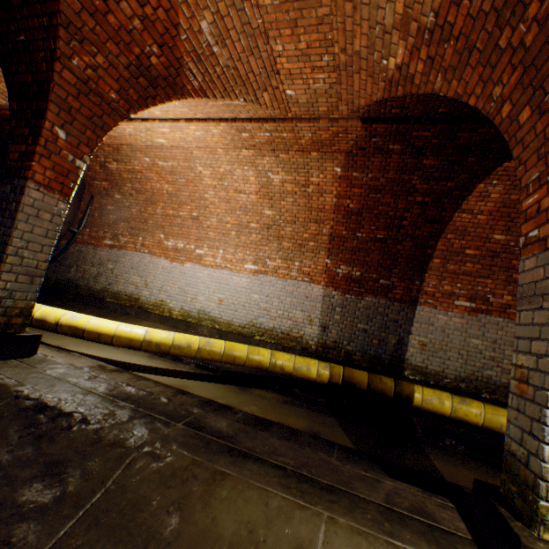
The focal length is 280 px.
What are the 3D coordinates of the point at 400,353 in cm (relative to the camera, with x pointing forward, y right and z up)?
(625, 279, -176)

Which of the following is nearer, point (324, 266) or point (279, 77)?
point (279, 77)

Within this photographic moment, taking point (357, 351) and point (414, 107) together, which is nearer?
point (414, 107)

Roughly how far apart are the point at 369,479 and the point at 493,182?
5.55 m

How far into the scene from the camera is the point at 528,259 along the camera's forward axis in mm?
1944

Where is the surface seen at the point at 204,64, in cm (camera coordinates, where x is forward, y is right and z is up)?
(376, -94, 279)

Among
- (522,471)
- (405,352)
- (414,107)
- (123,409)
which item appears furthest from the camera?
(405,352)

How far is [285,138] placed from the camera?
5.37 meters

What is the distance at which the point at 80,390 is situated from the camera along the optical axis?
100 inches

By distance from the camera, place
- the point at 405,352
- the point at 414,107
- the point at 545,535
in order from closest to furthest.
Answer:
the point at 545,535, the point at 414,107, the point at 405,352

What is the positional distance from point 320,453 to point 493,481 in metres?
2.98

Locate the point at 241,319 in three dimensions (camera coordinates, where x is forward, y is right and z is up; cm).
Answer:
(741, -88, -119)

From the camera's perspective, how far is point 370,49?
3.29 metres

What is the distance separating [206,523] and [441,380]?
5957 mm

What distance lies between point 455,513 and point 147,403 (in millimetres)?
2530

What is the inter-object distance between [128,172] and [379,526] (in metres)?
9.15

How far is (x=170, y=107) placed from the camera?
5.12m

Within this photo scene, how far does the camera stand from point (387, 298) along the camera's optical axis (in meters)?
6.50

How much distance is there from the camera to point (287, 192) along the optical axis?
22.2ft

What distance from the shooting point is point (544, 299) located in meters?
1.71

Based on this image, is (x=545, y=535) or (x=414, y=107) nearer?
(x=545, y=535)

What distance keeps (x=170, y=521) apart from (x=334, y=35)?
4722 millimetres

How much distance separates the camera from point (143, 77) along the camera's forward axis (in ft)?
11.6
